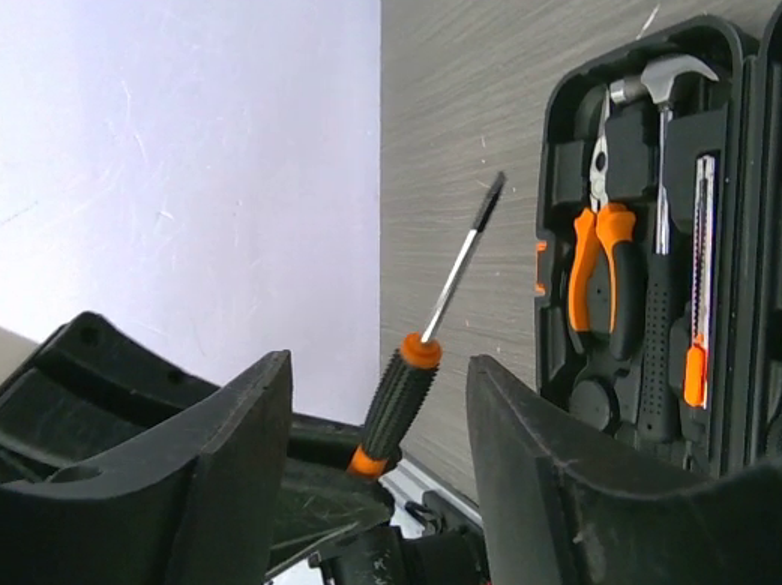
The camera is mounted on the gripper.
[request] False or true: from the camera, it is false that the small screwdriver at <400, 395> is left of the hammer at <662, 78>? Format: JSON
[reply] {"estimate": "false"}
[request] If the robot must leave behind whichever item appears nearer the top of the photo, which of the small screwdriver at <400, 395> or the hammer at <662, 78> does it take? Format: JSON
[reply] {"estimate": "the small screwdriver"}
[request] Assuming identical actual sizes, which would cover more pixels: the small screwdriver at <400, 395> or the hammer at <662, 78>? Format: JSON
[reply] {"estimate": "the small screwdriver"}
[request] Suppose we store range-from-camera for the small screwdriver at <400, 395> and the hammer at <662, 78>. Which gets the minimum of the two ranges, the hammer at <662, 78> or the small screwdriver at <400, 395>? Format: JSON
[reply] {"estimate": "the small screwdriver"}
[request] Gripper shoves the hammer at <662, 78> sideways, camera view: which way does it go, left or right? Format: JSON
[reply] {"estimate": "right"}
